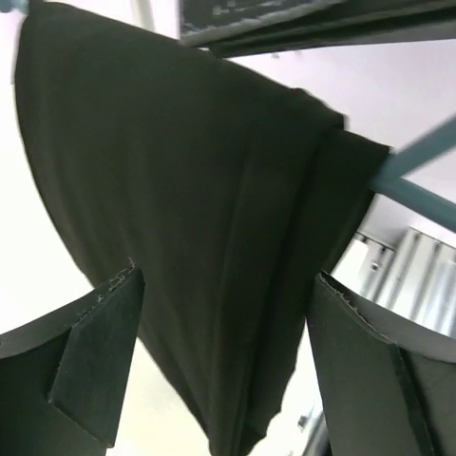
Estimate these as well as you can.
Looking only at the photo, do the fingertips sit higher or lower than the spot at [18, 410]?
The fingertips are higher in the photo.
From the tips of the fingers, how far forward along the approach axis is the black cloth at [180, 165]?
38 mm in the pointing direction.
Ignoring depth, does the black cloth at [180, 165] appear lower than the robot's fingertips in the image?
No.
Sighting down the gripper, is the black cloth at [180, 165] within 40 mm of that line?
Yes.
